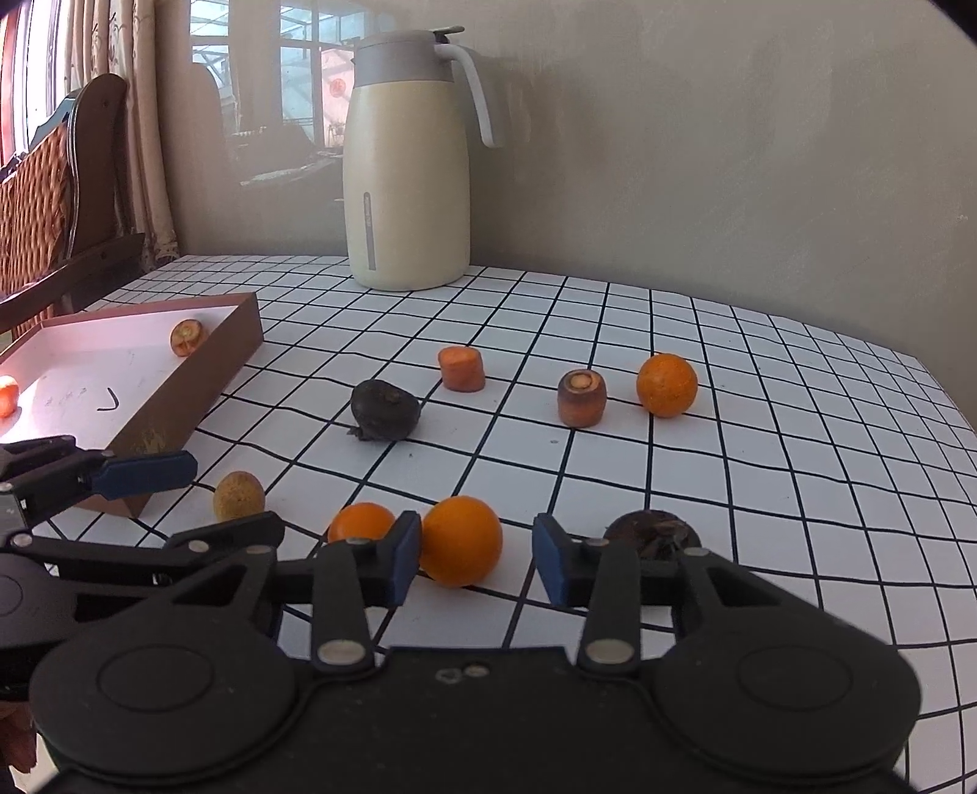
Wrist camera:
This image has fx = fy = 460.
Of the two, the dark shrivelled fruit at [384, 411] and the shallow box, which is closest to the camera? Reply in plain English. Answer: The dark shrivelled fruit at [384, 411] and the shallow box differ in depth, and the closer of them is the dark shrivelled fruit.
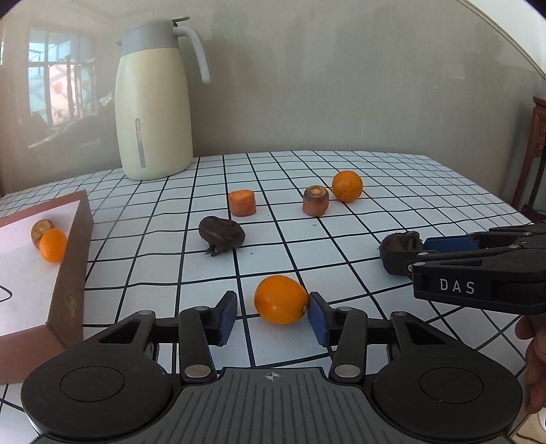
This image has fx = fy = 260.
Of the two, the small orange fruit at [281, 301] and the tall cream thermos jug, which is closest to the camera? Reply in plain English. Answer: The small orange fruit at [281, 301] and the tall cream thermos jug differ in depth, and the closer of them is the small orange fruit.
